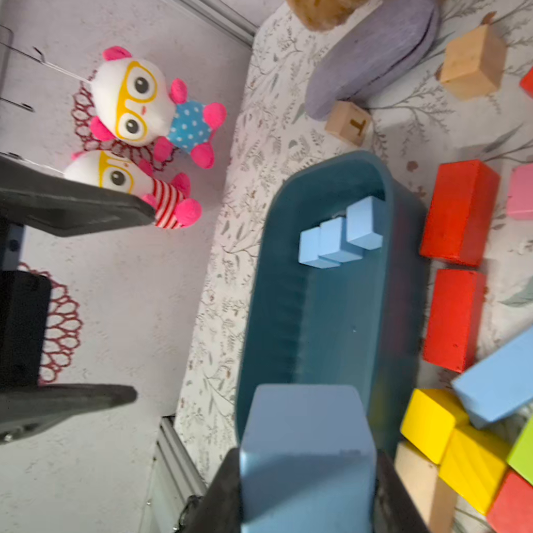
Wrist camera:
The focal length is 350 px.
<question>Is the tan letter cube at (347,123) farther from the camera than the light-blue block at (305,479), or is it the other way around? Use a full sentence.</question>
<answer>Of the tan letter cube at (347,123) and the light-blue block at (305,479), the one sitting further away is the tan letter cube.</answer>
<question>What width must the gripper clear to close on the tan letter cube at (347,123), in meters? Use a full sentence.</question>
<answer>The width of the tan letter cube at (347,123) is 0.040 m.</answer>
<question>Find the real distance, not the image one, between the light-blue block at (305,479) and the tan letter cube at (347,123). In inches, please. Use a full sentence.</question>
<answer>Between the light-blue block at (305,479) and the tan letter cube at (347,123), the distance is 12.5 in.</answer>
